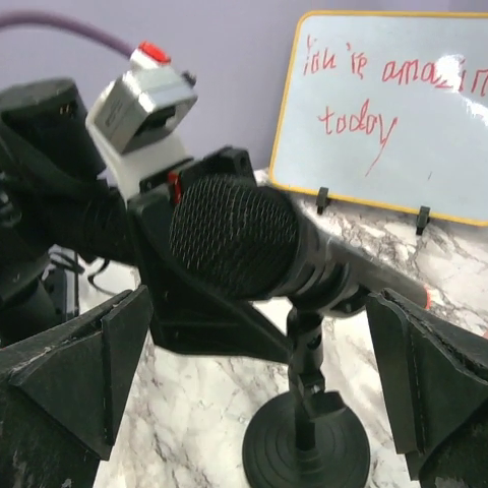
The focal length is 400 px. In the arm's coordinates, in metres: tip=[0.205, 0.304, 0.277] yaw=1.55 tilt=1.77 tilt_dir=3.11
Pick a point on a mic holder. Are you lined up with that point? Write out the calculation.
Mic holder: at (305, 439)
Going straight down, the gripper lands at: (259, 299)
Error right in the image ≈ 0.019 m
Error up in the image ≈ 0.054 m, after correcting for the viewing angle (in raw pixels, the point is below the landing spot)
Image right, in the arm's axes = (cos(yaw), sin(yaw)) = (cos(1.55), sin(1.55)) = (0.021, 1.000)
Image up, in the arm's axes = (-sin(yaw), cos(yaw)) = (-1.000, 0.021)
Move = error right * image right + error up * image up = 0.019 * (0.021, 1.000) + 0.054 * (-1.000, 0.021) = (-0.054, 0.020) m
Target = tip + move = (0.205, 0.304) + (-0.054, 0.020) = (0.151, 0.324) m
Length of the move = sqrt((-0.054)^2 + 0.020^2) = 0.058 m
Lined up (within 0.02 m)? 0.058 >= 0.02, so no
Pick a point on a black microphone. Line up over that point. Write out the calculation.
Black microphone: at (244, 241)
Going straight down, the gripper lands at: (259, 299)
Error right in the image ≈ -0.004 m
Error up in the image ≈ 0.011 m
Image right, in the arm's axes = (cos(yaw), sin(yaw)) = (cos(1.55), sin(1.55)) = (0.021, 1.000)
Image up, in the arm's axes = (-sin(yaw), cos(yaw)) = (-1.000, 0.021)
Move = error right * image right + error up * image up = -0.004 * (0.021, 1.000) + 0.011 * (-1.000, 0.021) = (-0.011, -0.004) m
Target = tip + move = (0.205, 0.304) + (-0.011, -0.004) = (0.194, 0.300) m
Length of the move = sqrt((-0.011)^2 + (-0.004)^2) = 0.012 m
Already lined up (within 0.02 m)? 0.012 < 0.02, so yes
